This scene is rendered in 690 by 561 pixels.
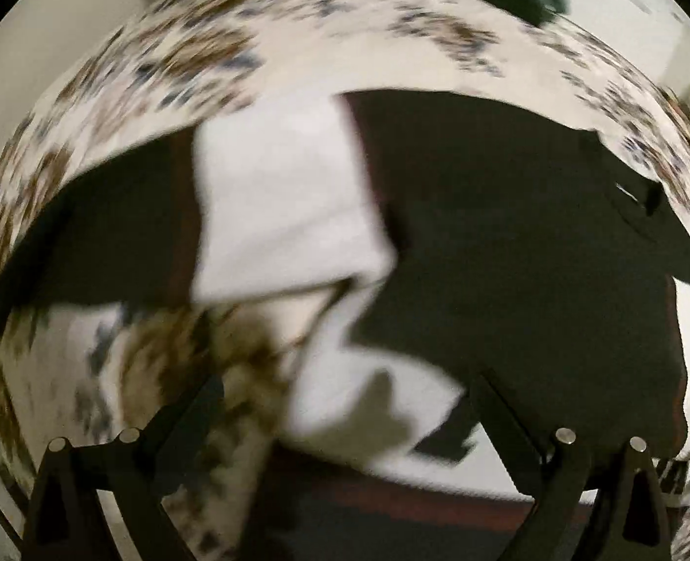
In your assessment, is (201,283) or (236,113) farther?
(236,113)

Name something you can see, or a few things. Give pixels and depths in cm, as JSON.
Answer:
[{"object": "black-and-white sweater", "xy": [514, 254], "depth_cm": 18.4}, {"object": "floral blanket", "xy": [255, 48], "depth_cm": 29.5}]

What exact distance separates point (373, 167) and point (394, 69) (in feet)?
0.544

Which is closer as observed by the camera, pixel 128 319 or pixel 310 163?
pixel 128 319

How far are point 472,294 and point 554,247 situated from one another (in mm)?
84

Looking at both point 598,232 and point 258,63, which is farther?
point 258,63

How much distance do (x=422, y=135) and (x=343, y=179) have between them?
7.6cm

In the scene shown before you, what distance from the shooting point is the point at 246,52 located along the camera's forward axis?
0.955 ft

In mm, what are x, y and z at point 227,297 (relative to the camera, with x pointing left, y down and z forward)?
(77, 11, 187)

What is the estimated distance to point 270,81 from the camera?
265mm

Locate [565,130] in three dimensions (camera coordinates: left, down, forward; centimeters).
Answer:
(-24.1, -16.5, 23.3)

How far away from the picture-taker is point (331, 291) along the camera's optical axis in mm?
188

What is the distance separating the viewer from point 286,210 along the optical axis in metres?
0.209

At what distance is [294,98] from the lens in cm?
25.4

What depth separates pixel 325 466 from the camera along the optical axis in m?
0.151

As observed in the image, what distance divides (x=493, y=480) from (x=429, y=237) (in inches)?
6.64

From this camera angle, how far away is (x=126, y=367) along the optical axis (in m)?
0.168

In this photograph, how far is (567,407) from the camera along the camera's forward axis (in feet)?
0.488
